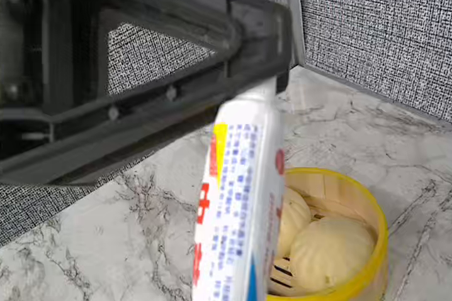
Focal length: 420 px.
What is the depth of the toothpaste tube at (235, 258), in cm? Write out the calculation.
Physical size: about 1.9 cm
Opposite edges: (194, 253), (271, 263)
Size in the image = sqrt((271 - 194)^2 + (263 - 253)^2) = 78 px
Distance from the camera = focal length * physical size / size in the image = 420 * 1.9 / 78 = 10.2 cm
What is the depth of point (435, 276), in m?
0.40
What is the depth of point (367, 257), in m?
0.36
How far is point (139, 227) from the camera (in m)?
0.57
